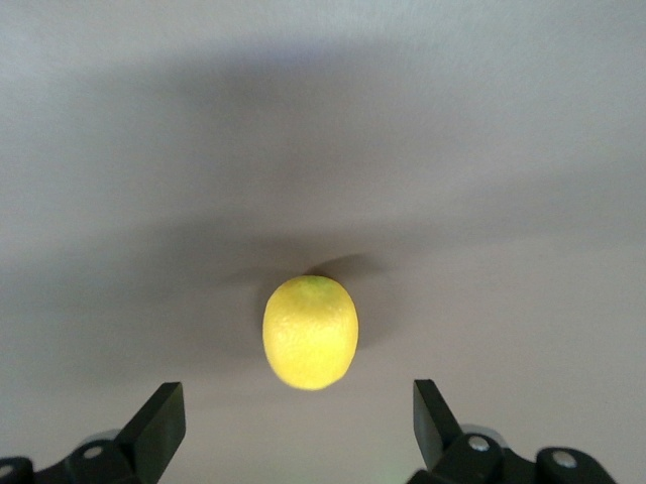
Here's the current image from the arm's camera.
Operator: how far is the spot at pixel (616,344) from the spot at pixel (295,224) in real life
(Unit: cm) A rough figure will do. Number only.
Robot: 22
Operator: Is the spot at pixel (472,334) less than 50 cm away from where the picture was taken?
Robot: yes
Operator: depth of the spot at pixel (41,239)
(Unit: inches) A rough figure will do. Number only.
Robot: 9
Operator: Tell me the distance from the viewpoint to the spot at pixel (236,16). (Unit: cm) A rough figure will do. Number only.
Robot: 17
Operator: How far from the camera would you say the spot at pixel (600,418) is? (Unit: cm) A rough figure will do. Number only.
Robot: 29
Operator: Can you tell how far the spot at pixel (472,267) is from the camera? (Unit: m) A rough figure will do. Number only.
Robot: 0.23
